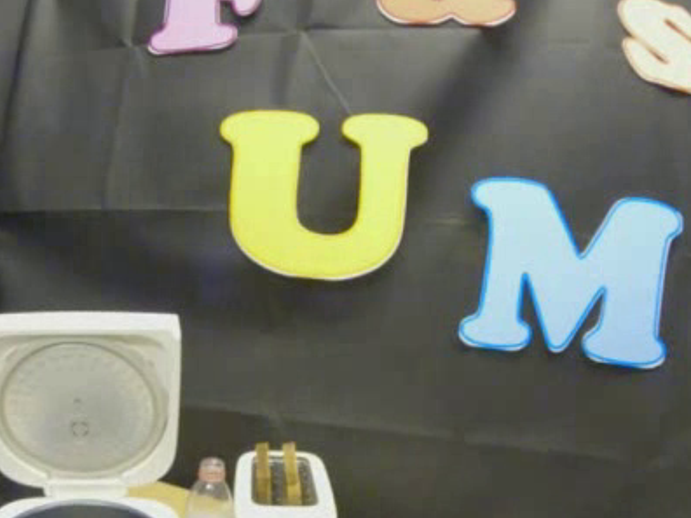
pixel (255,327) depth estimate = 39.6 inches
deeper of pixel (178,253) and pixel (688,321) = Pixel (178,253)
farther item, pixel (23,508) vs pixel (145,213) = Pixel (145,213)
